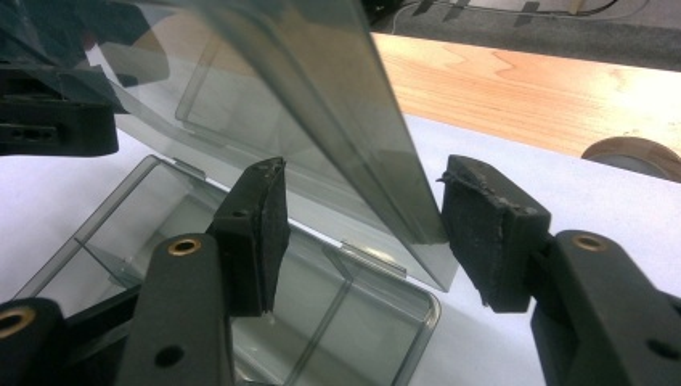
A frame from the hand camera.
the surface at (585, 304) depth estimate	0.059 m
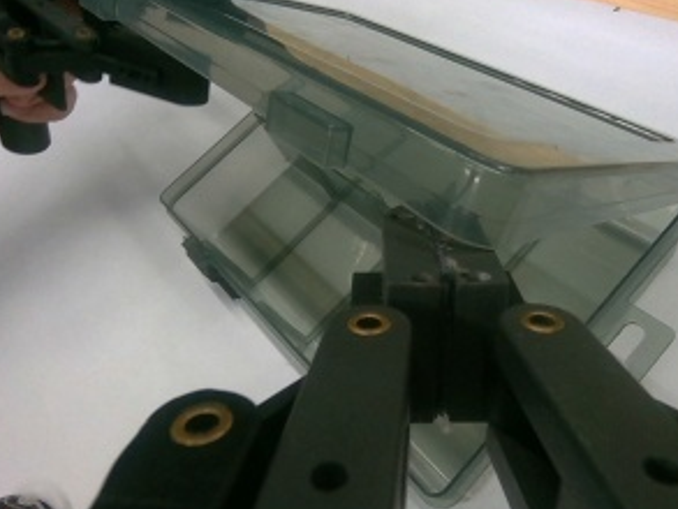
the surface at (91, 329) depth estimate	0.293 m
